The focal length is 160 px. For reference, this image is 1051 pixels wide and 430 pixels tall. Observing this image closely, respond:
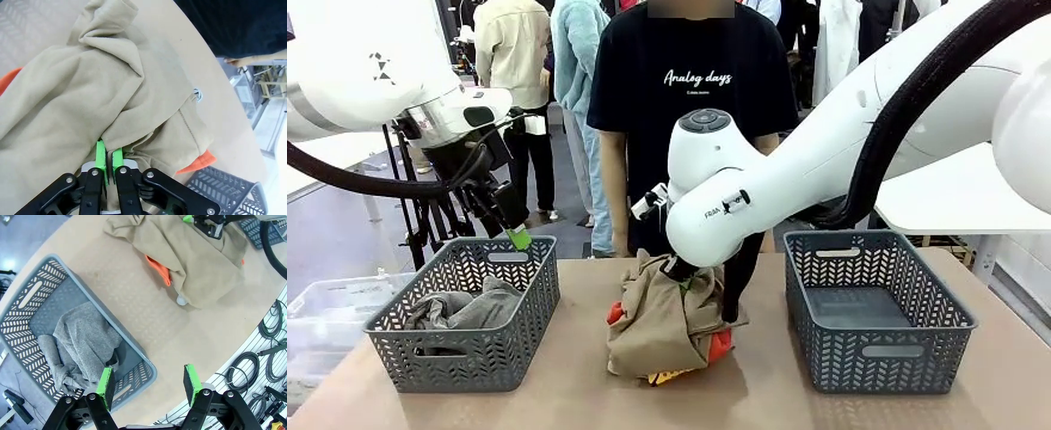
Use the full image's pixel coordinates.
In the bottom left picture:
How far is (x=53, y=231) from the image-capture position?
1139 millimetres

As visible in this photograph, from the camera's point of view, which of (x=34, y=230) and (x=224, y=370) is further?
(x=34, y=230)

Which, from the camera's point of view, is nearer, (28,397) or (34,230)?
(34,230)

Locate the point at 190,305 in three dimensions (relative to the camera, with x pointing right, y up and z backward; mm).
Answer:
(115, 45, -391)

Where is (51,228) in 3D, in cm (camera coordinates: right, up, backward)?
(-83.9, 86.1, -113.6)

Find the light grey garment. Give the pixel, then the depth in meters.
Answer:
(85,345), 0.301 meters

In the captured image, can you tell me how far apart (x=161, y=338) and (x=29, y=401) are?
1781 millimetres

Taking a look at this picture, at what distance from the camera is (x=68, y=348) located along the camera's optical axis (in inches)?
11.90

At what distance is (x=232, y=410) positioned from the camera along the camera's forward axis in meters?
0.080

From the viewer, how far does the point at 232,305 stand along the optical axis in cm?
39.7

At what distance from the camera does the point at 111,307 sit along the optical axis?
383 millimetres

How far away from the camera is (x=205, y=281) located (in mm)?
320

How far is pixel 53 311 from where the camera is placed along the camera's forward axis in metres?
0.372

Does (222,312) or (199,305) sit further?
(222,312)

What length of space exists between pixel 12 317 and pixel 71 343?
0.168 m

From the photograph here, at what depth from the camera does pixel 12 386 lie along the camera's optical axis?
4.219 feet

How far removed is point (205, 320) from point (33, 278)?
0.408m

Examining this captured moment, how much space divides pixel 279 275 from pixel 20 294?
730 millimetres
